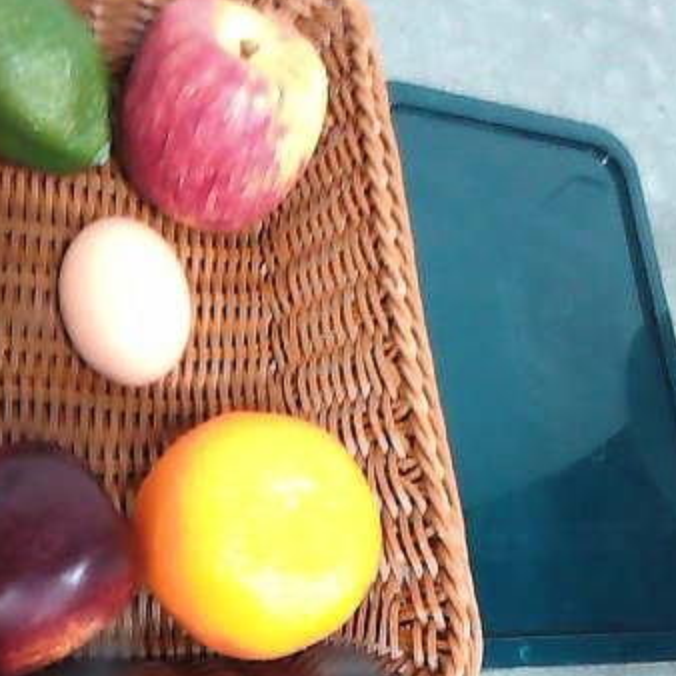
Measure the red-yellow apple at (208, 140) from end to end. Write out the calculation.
Physical size ≈ 7.5 cm
Edges: (176, 216), (263, 14)
Size in pixels = √((263 - 176)² + (216 - 14)²) = 220 px
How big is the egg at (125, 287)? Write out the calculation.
Physical size ≈ 5.7 cm
Edges: (125, 219), (125, 385)
Size in pixels = 385 - 219 = 166 px
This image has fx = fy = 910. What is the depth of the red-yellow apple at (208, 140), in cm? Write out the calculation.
Depth = focal length × physical size / size in pixels = 910 × 7.5 / 220 = 31.0 cm
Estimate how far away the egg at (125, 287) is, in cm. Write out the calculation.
Depth = focal length × physical size / size in pixels = 910 × 5.7 / 166 = 31.2 cm
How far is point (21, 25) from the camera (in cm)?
29.2
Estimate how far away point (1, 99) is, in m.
0.298
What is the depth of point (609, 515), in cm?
40.5
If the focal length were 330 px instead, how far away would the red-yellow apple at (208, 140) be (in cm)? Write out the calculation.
Depth = focal length × physical size / size in pixels = 330 × 7.5 / 220 = 11.2 cm
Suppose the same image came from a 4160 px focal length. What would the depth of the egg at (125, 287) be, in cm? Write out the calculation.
Depth = focal length × physical size / size in pixels = 4160 × 5.7 / 166 = 142.8 cm
